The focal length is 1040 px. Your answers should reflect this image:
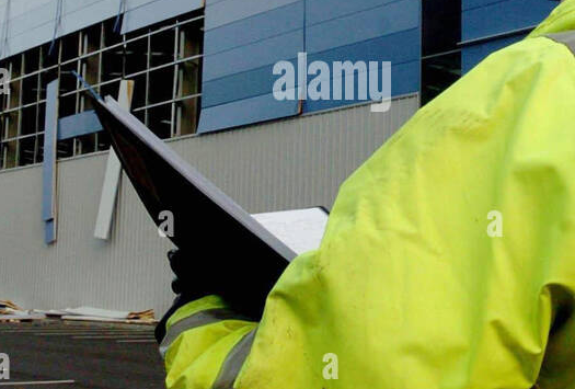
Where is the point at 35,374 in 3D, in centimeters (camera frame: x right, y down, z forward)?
(-306, 218, 1292)

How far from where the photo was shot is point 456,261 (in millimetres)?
1097

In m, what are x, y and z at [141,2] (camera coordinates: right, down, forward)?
(-3.91, -5.17, 27.83)

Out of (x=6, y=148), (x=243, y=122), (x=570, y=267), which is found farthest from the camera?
(x=6, y=148)

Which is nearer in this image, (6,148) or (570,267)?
(570,267)

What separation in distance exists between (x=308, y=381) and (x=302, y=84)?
21.1 metres

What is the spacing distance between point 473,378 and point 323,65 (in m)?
20.5

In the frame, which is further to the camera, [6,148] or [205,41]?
[6,148]

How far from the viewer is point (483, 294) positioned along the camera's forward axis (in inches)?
42.2

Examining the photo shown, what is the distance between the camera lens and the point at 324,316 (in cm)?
114

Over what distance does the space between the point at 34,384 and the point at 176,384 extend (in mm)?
10793

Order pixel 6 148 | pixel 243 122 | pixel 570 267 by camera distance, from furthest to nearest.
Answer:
pixel 6 148, pixel 243 122, pixel 570 267

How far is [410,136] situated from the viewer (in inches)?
45.9

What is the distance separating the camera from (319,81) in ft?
71.0

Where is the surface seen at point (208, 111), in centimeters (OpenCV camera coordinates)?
(-190, -202, 2505)

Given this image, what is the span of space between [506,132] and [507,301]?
19 centimetres

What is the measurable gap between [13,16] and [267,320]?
35.2m

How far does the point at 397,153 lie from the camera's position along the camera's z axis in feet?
3.84

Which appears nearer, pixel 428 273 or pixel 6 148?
pixel 428 273

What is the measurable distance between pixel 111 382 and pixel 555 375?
1120 cm

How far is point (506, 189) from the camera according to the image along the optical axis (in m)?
1.09

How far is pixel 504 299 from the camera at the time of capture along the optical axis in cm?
106

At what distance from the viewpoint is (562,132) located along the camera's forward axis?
109cm
